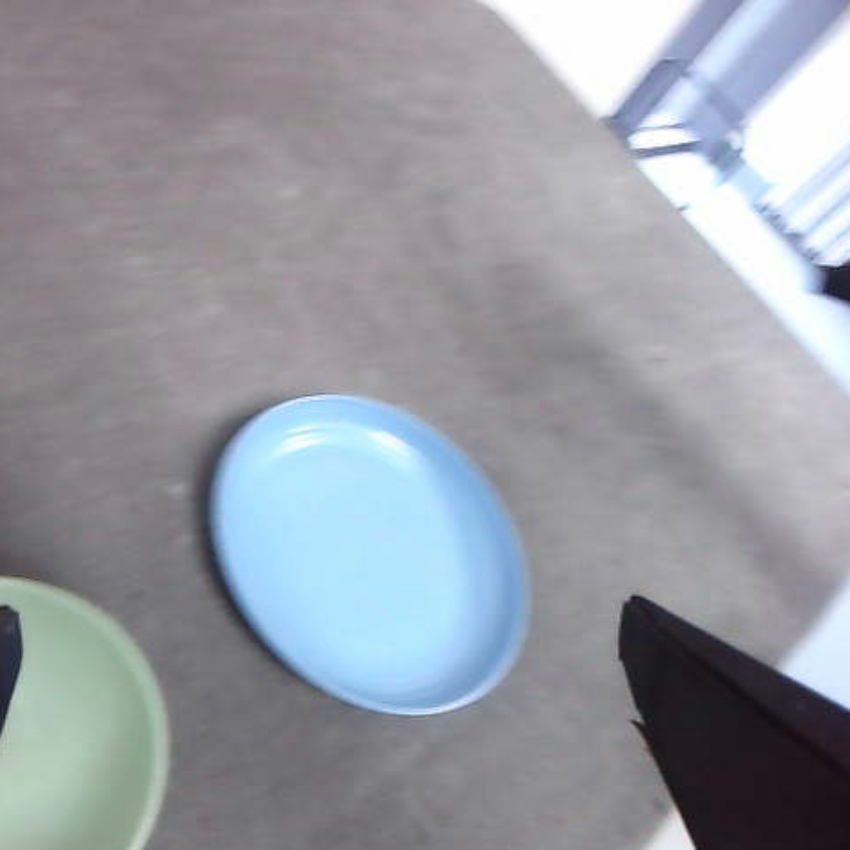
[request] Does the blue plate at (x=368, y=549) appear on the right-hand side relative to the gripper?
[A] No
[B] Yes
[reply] B
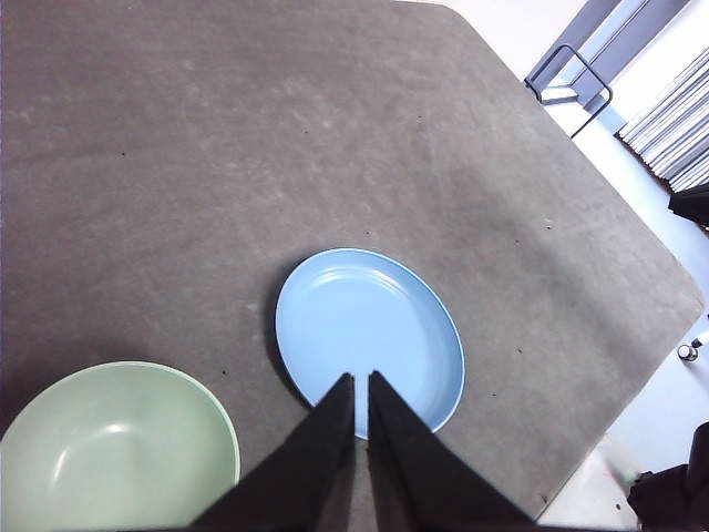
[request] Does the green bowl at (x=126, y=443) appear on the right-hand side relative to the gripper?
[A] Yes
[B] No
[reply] B
